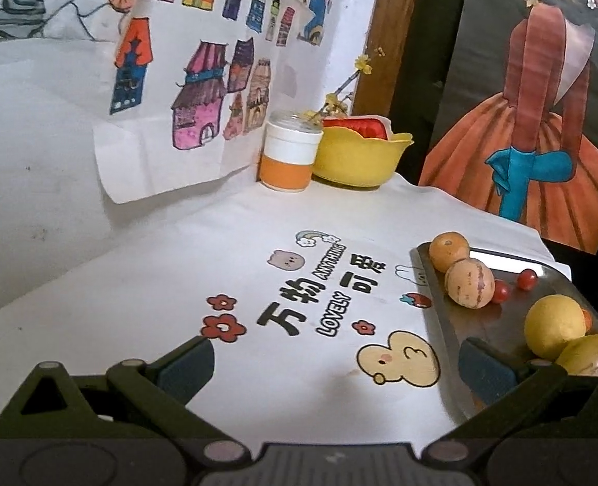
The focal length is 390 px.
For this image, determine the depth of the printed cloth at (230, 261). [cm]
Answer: 34.5 cm
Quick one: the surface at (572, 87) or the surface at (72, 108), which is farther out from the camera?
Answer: The surface at (572, 87)
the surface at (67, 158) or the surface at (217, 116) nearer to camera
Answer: The surface at (67, 158)
